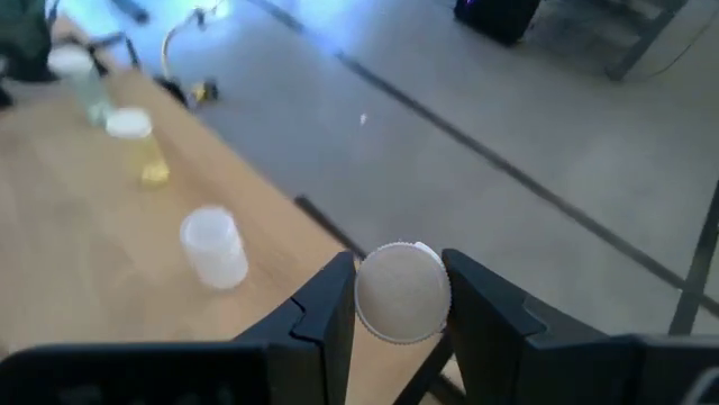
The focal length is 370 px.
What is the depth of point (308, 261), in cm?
28.0
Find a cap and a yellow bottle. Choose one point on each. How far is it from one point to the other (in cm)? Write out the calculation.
Cap: at (402, 293), depth ≈ 9.4 cm
Yellow bottle: at (128, 124), depth ≈ 25.1 cm
Difference across the image ≈ 19.2 cm
Depth difference = 25.1 - 9.4 = 15.7 cm
Total distance = √(difference across the image² + depth difference²) = √(19.2² + 15.7²) = 24.8 cm
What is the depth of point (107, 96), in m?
0.320
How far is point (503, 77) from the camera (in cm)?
223.5
